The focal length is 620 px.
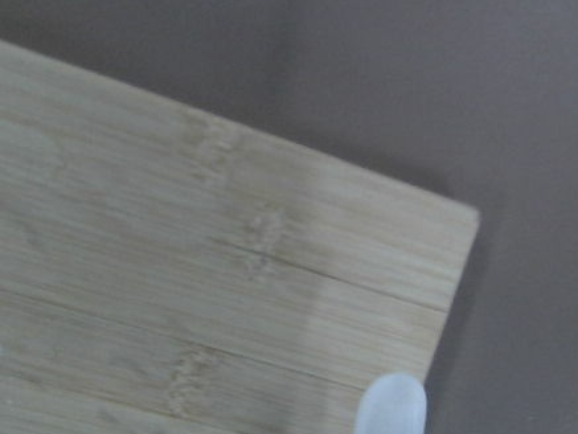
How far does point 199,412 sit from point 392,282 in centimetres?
7.0

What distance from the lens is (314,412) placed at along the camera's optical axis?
0.188 m

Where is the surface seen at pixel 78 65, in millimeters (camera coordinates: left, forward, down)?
(61, 188, -44)

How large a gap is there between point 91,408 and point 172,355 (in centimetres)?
2.7

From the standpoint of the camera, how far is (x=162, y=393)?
183 mm

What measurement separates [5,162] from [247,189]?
66 mm

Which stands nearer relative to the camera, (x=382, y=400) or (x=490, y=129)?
(x=382, y=400)

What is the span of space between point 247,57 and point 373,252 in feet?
0.232

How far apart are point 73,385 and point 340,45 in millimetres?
130

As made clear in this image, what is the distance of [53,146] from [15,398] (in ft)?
0.237

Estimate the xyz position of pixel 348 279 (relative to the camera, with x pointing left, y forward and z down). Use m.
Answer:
(-0.018, 0.187, 0.019)

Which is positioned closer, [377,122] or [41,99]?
[41,99]

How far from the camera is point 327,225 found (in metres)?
0.186

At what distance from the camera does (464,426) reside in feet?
0.665

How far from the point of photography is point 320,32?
194 mm

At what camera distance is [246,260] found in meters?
0.184

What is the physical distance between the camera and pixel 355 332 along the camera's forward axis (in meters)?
0.188

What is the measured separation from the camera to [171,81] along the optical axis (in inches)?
7.49

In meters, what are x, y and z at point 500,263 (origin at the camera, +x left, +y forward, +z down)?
(-0.071, 0.202, 0.016)

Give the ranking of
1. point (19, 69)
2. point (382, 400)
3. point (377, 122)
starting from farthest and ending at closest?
point (377, 122) → point (19, 69) → point (382, 400)

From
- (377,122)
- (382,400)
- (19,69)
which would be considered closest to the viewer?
(382,400)

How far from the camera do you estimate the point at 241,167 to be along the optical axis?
183 millimetres

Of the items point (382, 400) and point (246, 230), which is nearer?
point (382, 400)
